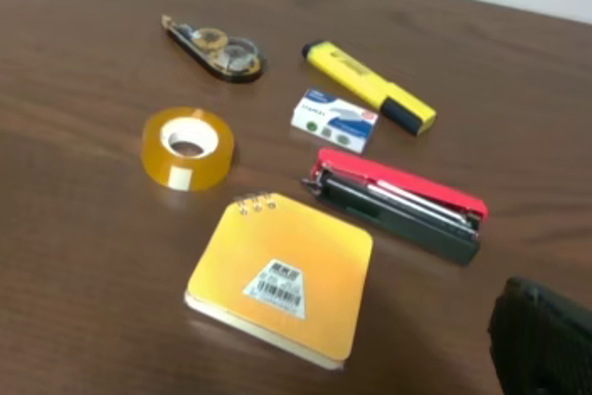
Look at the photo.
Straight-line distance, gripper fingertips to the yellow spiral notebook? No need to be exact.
18 centimeters
